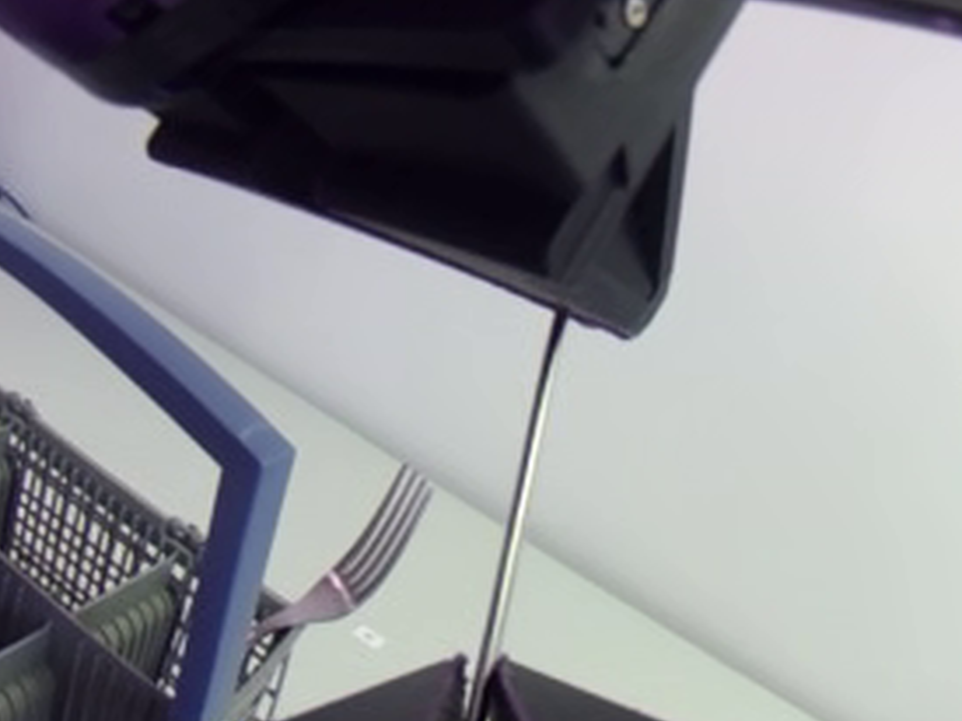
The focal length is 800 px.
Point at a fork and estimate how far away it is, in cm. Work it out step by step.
Pixel: (351, 582)
Edge pixels: (298, 626), (430, 485)
Size in the image = sqrt((430 - 298)^2 + (626 - 485)^2) = 193 px
Physical size: about 6.9 cm
Distance = focal length * physical size / size in the image = 800 * 6.9 / 193 = 28.6 cm
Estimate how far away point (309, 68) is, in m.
0.06
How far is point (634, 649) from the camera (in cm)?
64.2
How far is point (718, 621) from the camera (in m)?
0.71
